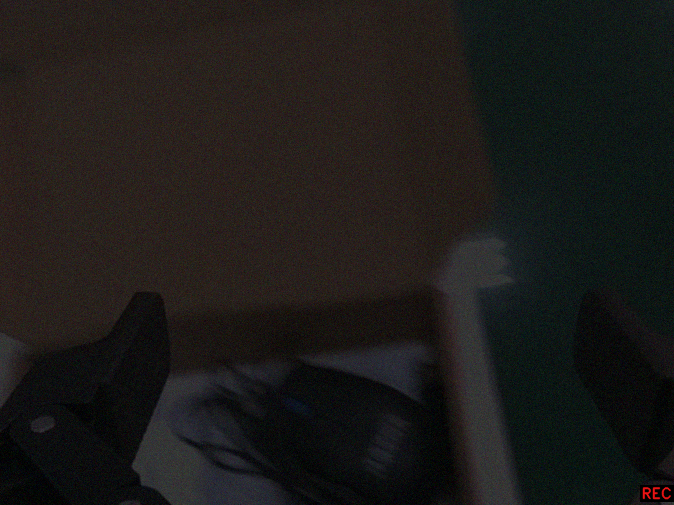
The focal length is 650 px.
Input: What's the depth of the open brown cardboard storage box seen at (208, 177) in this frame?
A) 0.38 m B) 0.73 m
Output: A) 0.38 m
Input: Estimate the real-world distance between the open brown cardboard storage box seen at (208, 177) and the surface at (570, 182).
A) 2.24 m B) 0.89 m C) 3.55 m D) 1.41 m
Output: B) 0.89 m
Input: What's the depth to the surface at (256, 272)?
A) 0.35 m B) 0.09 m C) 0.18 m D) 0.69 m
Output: A) 0.35 m
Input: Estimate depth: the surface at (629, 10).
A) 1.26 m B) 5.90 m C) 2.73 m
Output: A) 1.26 m
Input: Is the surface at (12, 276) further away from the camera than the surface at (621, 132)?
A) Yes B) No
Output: B) No
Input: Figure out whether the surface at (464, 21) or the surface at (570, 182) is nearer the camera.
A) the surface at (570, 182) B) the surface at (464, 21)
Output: A) the surface at (570, 182)
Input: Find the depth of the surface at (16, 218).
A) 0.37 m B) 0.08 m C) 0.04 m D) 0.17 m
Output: A) 0.37 m
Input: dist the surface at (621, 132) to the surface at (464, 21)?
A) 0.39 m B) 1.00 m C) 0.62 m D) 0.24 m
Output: A) 0.39 m
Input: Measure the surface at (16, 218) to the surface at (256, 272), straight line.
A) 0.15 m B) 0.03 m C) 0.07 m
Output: A) 0.15 m
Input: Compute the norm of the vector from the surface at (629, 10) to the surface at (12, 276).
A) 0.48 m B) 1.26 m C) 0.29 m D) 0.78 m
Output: B) 1.26 m
